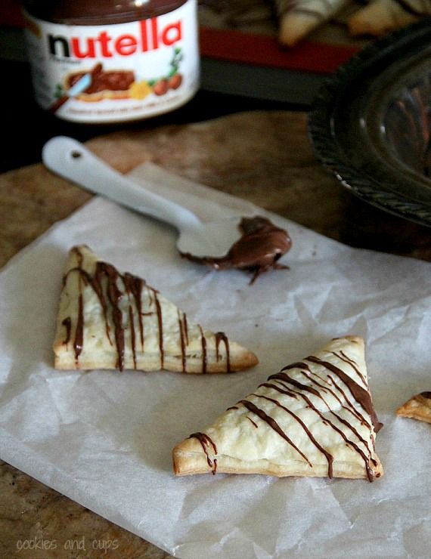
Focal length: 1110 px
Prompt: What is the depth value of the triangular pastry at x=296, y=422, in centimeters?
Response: 49 centimeters

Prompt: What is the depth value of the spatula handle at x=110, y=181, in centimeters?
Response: 64 centimeters

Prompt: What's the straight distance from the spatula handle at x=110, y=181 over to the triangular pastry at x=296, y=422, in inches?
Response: 8 inches

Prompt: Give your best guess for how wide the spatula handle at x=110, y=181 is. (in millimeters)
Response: 16 millimeters

